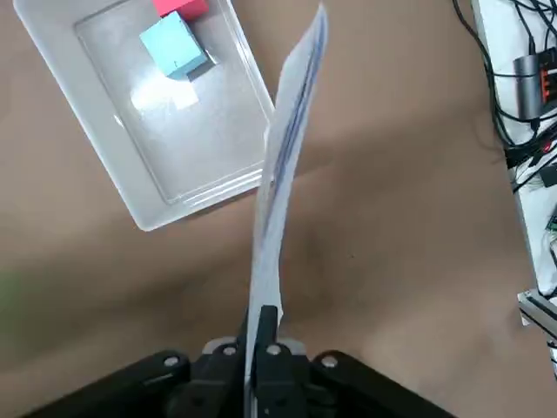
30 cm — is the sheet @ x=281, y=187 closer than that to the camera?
yes
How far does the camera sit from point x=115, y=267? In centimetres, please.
Point x=115, y=267 sits about 59.9 cm away.
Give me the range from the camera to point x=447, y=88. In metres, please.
Point x=447, y=88 sits about 0.530 m away.
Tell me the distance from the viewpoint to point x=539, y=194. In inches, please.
Point x=539, y=194 sits about 23.2 in away.
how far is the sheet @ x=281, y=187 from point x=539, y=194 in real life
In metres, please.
Roughly 0.653 m in a straight line.
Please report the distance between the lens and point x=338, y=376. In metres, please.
About 0.096 m.
